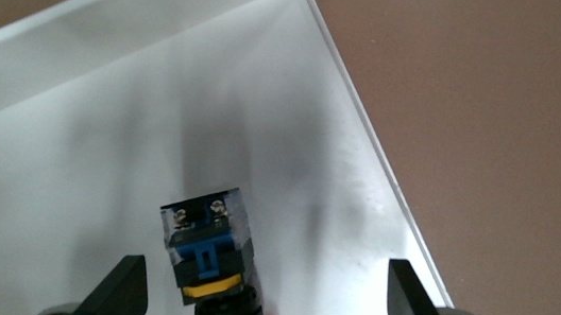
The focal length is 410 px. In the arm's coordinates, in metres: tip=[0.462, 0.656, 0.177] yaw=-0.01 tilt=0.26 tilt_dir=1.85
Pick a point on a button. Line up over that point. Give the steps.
Button: pixel (216, 282)
Going straight down, the gripper lands at: (281, 251)
Error right in the picture ≈ -0.023 m
Error up in the picture ≈ -0.006 m
Picture right, in the arm's axes = (cos(yaw), sin(yaw)) = (cos(-0.01), sin(-0.01)) = (1.000, -0.010)
Picture up, in the arm's axes = (-sin(yaw), cos(yaw)) = (0.010, 1.000)
Move = error right × picture right + error up × picture up = -0.023 × (1.000, -0.010) + (-0.006) × (0.010, 1.000) = (-0.023, -0.006) m
New position = tip + move = (0.462, 0.656) + (-0.023, -0.006) = (0.439, 0.650) m
Distance to move = √((-0.023)² + (-0.006)²) = 0.024 m
Already lined up (within 0.02 m)? 0.024 ≥ 0.02, so no
